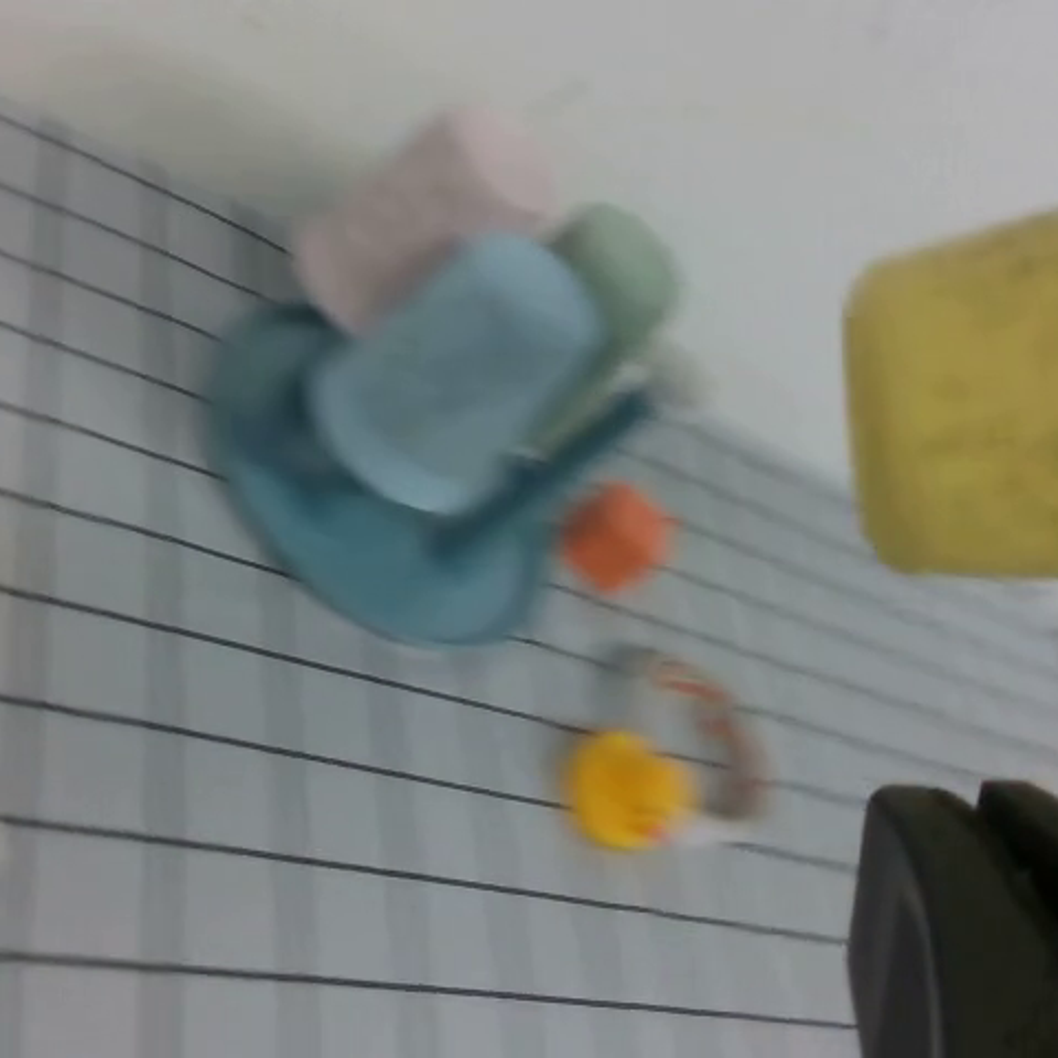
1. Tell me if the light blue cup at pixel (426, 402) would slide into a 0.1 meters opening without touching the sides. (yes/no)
Yes
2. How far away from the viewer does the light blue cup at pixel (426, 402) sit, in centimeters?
43.9
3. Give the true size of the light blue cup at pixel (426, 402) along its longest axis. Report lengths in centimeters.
10.1
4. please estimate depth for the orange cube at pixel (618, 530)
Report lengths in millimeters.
599
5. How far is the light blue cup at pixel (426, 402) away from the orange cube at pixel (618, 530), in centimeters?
18.4
